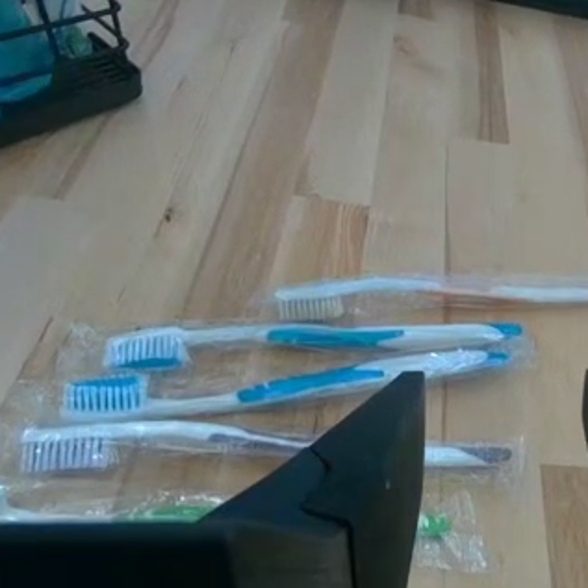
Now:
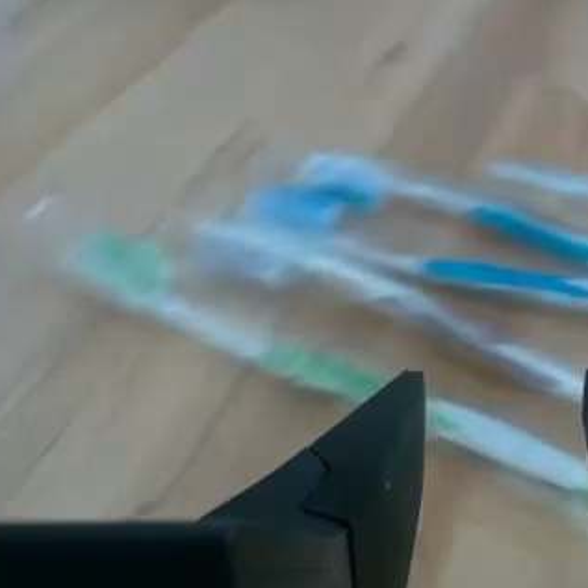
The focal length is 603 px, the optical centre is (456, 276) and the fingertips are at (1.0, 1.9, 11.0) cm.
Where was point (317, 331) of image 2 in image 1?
[155, 486]
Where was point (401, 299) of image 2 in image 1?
[225, 433]
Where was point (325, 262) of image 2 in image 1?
[147, 426]
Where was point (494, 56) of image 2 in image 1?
[259, 190]
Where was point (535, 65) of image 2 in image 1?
[297, 185]
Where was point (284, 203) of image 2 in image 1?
[96, 388]
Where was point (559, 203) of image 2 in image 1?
[342, 303]
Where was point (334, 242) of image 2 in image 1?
[151, 405]
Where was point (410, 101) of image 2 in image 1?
[192, 255]
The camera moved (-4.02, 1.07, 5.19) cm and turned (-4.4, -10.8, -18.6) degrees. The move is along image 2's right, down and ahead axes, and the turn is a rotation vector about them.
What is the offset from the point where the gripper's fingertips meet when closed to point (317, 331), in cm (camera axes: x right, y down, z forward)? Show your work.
Match in image 1: (155, 486)
Lens distortion: small
With the camera's turn undone = (155, 486) rotated by (4.4, 10.8, 18.6) degrees = (250, 343)
Disparity in x = 250 - 317 = -67 px
Pixels from centre = 250 - 456 = -206 px
Depth = (focal length × move right - pixels from centre × move ahead) / disparity = (603 × (-4.02) - (-206) × 5.19) / (-67) = (-2424.06 - (-1069.14)) / (-67) = -1354.92 / (-67) = 20.2 cm
Right of the camera = (x - centre x) × depth / focal length = (317 - 456) × 20.2 / 603 = -4.7 cm
Down from the camera = (y - centre y) × depth / focal length = (331 - 276) × 20.2 / 603 = 1.8 cm
Offset = (right, down, depth) - fingertips = (-4.7, 1.8, 20.2) - (1.0, 1.9, 11.0) = (-5.7, -0.1, 9.2) cm
Would the fingertips close on that exact spot? no
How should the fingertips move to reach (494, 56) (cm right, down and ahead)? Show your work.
Match in image 1: (259, 190)
Lens distortion: small
With the camera's turn undone = (259, 190) rotated by (4.4, 10.8, 18.6) degrees = (418, 107)
Disparity in x = 418 - 494 = -76 px
Pixels from centre = 418 - 456 = -38 px
Depth = (focal length × move right - pixels from centre × move ahead) / disparity = (603 × (-4.02) - (-38) × 5.19) / (-76) = (-2424.06 - (-197.22)) / (-76) = -2226.84 / (-76) = 29.3 cm
Right of the camera = (x - centre x) × depth / focal length = (494 - 456) × 29.3 / 603 = 1.8 cm
Down from the camera = (y - centre y) × depth / focal length = (56 - 276) × 29.3 / 603 = -10.7 cm
Offset = (right, down, depth) - fingertips = (1.8, -10.7, 29.3) - (1.0, 1.9, 11.0) = (0.8, -12.6, 18.3) cm
Would the fingertips close on that exact spot? no
